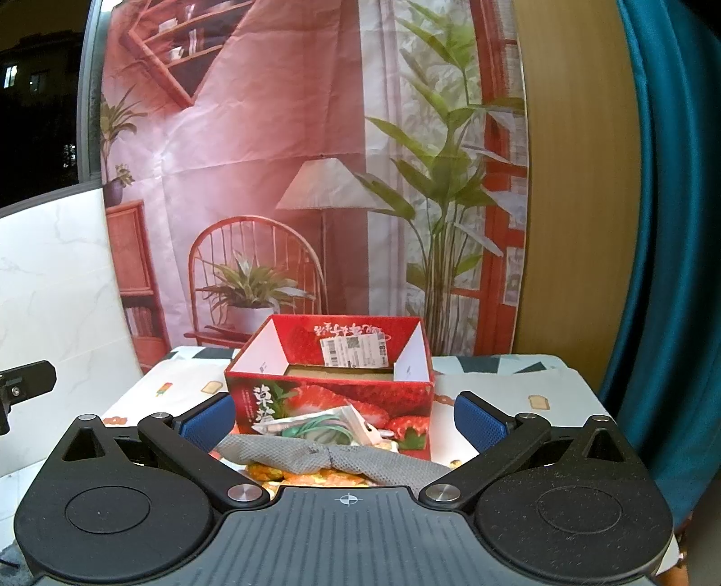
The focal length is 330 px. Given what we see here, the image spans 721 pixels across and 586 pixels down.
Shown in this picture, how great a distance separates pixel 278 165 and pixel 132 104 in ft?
1.89

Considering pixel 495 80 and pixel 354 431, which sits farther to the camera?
pixel 495 80

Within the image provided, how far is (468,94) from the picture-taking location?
2.093 ft

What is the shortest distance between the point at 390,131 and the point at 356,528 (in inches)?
31.94

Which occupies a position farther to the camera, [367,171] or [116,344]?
[116,344]

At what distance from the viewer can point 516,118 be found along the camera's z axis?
2.087 feet

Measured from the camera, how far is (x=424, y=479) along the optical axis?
0.35 meters

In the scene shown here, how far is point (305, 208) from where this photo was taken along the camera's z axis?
2.652ft

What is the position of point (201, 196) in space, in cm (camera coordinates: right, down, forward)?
(-39.5, -32.0, 83.4)

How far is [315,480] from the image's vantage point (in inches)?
15.00

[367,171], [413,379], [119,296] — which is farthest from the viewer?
[119,296]

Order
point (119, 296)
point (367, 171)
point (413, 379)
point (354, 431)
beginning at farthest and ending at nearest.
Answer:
1. point (119, 296)
2. point (367, 171)
3. point (413, 379)
4. point (354, 431)

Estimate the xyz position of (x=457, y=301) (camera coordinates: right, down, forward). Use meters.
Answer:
(0.291, -0.028, 0.836)

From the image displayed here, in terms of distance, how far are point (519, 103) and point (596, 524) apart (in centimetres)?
88.3

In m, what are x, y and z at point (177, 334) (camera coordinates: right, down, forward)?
(-0.554, 0.073, 1.023)

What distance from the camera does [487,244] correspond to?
76.8 centimetres

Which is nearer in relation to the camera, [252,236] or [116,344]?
[252,236]

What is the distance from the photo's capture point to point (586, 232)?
2.164ft

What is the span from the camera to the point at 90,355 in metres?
1.10

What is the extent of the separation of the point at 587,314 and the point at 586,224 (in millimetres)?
238

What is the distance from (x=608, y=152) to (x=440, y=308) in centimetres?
62.1

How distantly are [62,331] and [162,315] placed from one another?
1.703ft

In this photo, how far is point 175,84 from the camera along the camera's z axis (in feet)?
2.35
